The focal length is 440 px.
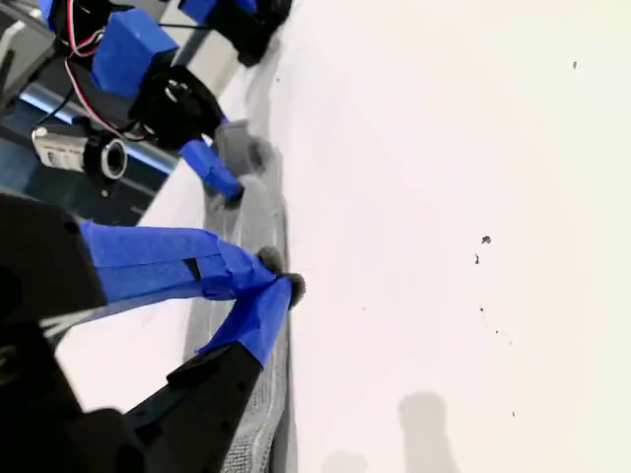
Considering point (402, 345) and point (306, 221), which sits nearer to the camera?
point (402, 345)

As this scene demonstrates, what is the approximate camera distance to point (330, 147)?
331mm

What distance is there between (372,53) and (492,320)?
0.832 feet

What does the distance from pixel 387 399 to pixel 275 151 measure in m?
0.285

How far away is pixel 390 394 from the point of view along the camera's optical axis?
0.605 feet

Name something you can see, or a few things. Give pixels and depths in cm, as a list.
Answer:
- towel (266, 402): 22.4 cm

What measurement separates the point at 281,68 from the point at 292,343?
1.236 feet

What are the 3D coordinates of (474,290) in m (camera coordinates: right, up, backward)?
(0.062, -0.022, -0.177)

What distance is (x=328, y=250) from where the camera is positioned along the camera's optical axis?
10.60 inches

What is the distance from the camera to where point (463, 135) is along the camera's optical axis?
0.731ft

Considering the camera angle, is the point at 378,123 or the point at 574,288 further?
the point at 378,123

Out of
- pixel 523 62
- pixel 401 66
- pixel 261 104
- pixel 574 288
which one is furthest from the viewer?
pixel 261 104

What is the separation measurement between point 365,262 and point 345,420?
0.260 feet

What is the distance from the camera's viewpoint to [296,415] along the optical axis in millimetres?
224

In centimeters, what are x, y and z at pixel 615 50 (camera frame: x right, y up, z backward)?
(11.8, 7.4, -17.7)

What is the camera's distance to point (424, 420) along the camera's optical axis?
168mm

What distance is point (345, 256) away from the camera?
253 millimetres

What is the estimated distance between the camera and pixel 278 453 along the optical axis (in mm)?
221
